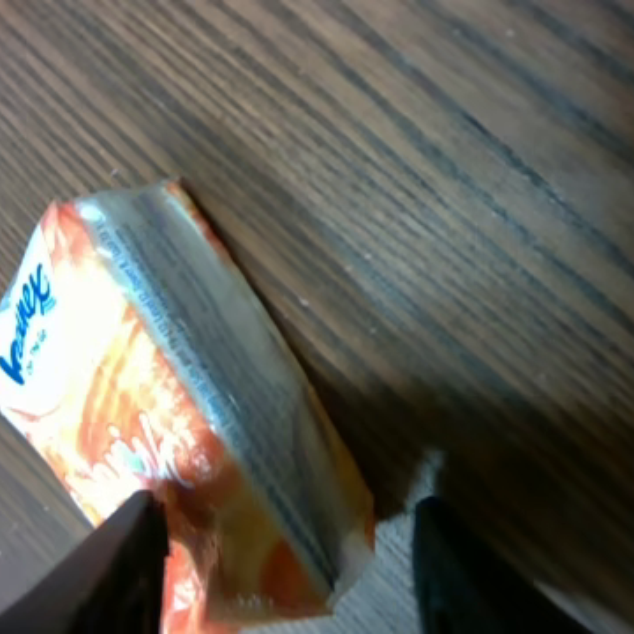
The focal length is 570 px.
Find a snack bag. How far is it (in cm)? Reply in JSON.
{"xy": [138, 370], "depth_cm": 8.4}
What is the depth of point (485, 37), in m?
0.07
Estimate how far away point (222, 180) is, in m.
0.10
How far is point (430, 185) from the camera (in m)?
0.08
